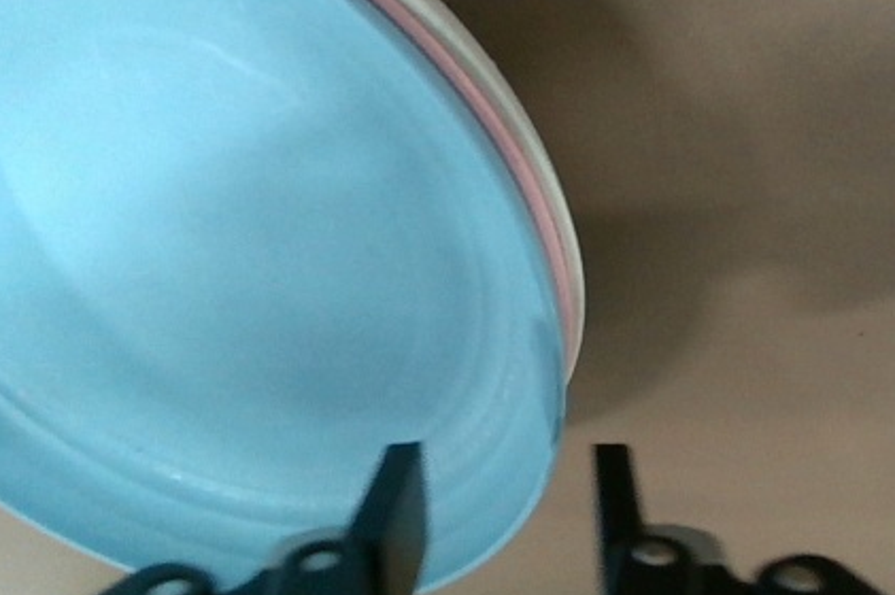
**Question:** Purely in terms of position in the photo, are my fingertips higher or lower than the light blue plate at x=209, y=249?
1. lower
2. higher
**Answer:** 1. lower

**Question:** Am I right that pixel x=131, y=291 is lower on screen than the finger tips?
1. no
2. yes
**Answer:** 1. no

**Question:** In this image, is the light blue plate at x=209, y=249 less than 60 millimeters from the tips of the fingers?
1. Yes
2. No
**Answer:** 2. No

